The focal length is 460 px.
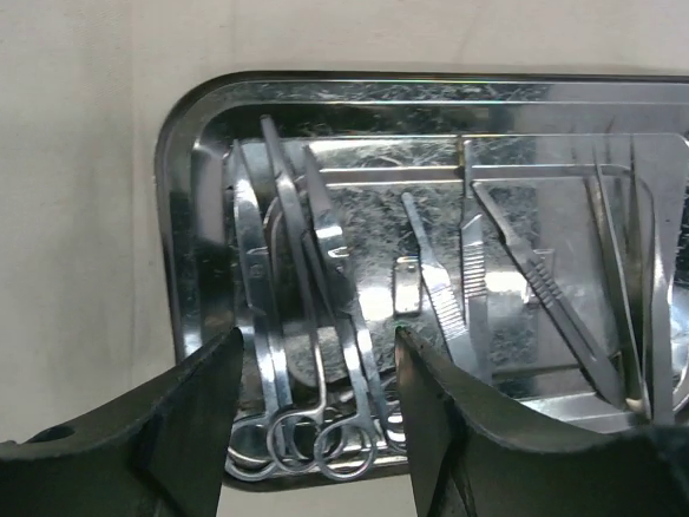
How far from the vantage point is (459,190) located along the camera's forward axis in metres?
0.184

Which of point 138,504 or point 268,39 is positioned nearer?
point 138,504

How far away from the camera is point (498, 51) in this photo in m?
0.176

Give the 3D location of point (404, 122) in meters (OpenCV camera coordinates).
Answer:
(0.023, -0.052, 0.174)

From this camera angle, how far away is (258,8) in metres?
0.159

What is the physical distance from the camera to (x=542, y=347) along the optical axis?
20.7cm

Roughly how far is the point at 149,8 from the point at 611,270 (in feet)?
0.695

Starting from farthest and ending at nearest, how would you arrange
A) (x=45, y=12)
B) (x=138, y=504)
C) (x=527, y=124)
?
1. (x=527, y=124)
2. (x=45, y=12)
3. (x=138, y=504)

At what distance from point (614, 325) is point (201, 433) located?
7.52 inches

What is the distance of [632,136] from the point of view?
192 mm

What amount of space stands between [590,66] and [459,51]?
5.6cm

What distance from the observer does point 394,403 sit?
7.85 inches

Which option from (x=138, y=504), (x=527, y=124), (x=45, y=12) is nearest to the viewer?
(x=138, y=504)

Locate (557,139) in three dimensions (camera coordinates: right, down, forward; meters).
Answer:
(0.087, -0.048, 0.187)

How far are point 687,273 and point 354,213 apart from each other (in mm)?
160

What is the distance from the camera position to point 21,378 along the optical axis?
0.173 m

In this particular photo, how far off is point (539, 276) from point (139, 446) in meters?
0.174

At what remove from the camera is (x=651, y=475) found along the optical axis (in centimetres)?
3.5

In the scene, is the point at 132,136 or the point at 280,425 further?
the point at 280,425

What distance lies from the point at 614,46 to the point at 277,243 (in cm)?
15.6

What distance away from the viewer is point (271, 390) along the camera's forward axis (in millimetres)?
187

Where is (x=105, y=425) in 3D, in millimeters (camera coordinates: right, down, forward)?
(-40, 28, 76)
